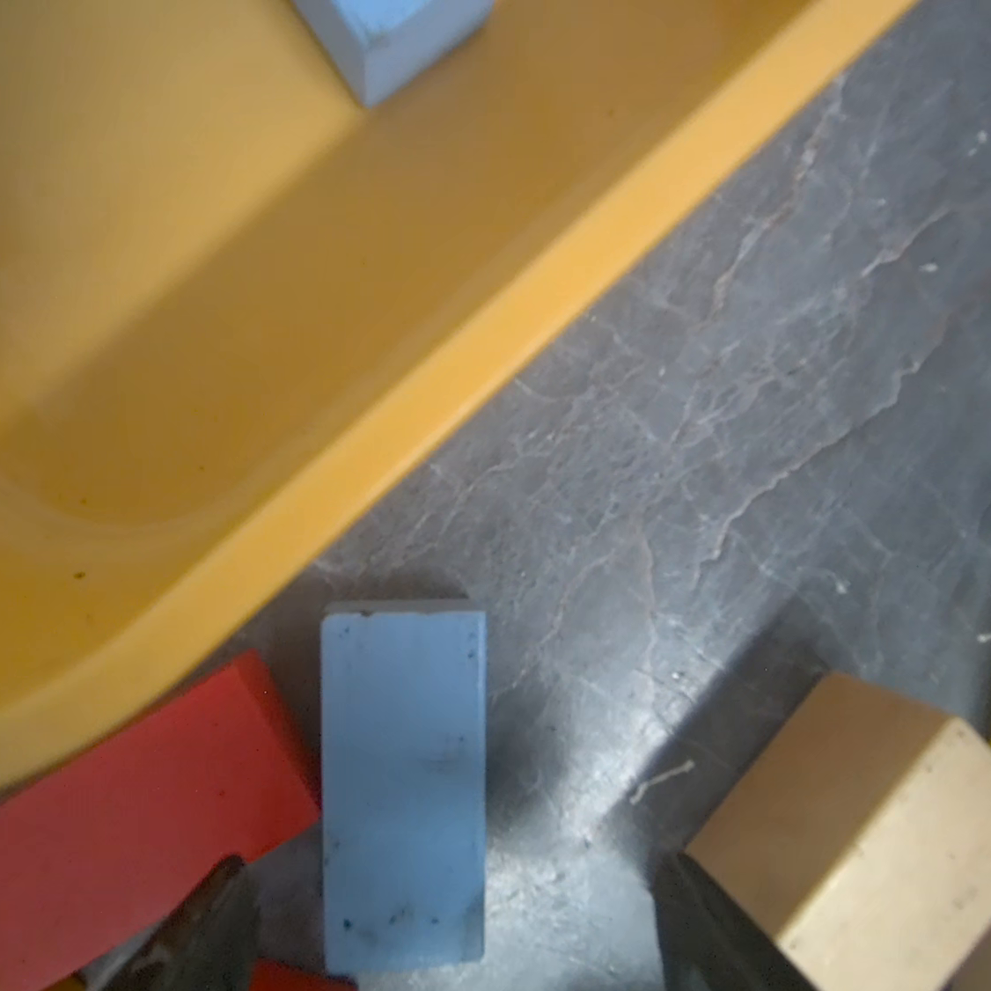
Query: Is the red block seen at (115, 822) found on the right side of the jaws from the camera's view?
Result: no
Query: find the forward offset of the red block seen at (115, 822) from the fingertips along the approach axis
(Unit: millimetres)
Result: 5 millimetres
